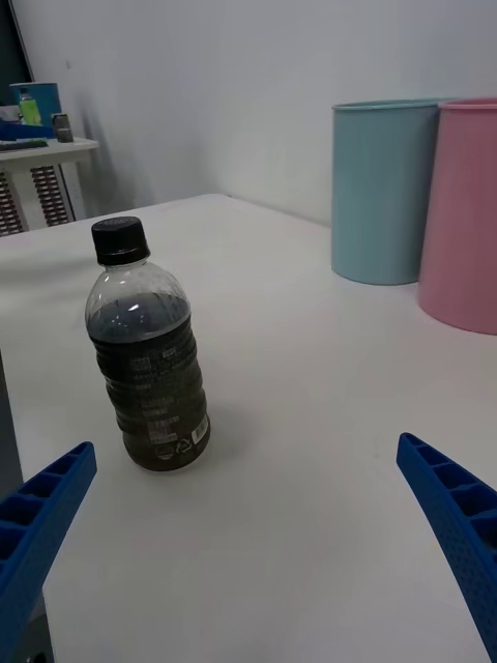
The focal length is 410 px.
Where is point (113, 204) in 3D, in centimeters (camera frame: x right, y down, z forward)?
(-65.8, -65.3, 204.0)

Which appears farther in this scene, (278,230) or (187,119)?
(187,119)

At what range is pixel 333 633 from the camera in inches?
8.24

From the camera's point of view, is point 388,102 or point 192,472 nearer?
point 192,472

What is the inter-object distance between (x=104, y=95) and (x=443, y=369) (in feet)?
5.761

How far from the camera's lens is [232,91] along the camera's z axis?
92.0 centimetres

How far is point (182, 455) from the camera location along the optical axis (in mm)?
304

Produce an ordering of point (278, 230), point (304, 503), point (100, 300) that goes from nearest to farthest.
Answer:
1. point (100, 300)
2. point (304, 503)
3. point (278, 230)

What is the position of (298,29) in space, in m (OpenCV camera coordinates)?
(0.095, -0.533, 0.703)

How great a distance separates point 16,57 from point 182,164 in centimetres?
210.1

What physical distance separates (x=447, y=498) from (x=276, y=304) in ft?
1.432

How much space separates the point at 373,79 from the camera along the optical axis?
2.034 feet

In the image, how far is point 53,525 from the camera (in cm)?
10.7

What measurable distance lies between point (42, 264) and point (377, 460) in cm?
67.2

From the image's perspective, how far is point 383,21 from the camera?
57.4cm

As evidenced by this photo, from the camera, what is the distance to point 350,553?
0.245 metres

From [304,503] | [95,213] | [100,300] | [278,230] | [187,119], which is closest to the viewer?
[100,300]

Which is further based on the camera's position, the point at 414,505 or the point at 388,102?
the point at 388,102

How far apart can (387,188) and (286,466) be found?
366mm

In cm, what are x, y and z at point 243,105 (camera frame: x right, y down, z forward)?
(-0.1, -51.3, 90.4)

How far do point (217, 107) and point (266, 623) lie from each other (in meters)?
1.052

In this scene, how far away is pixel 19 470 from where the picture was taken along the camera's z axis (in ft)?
1.088

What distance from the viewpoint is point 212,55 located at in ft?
3.066
